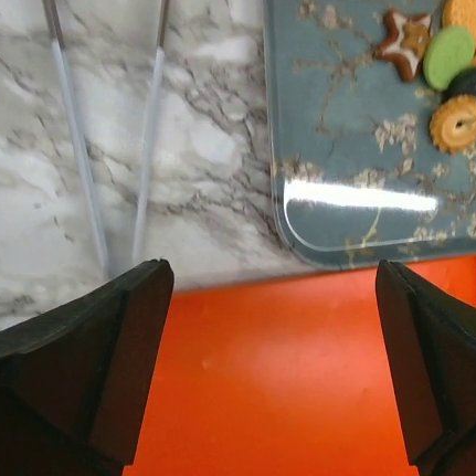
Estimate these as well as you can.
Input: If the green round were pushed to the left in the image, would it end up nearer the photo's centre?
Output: yes
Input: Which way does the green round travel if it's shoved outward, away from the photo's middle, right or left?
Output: right
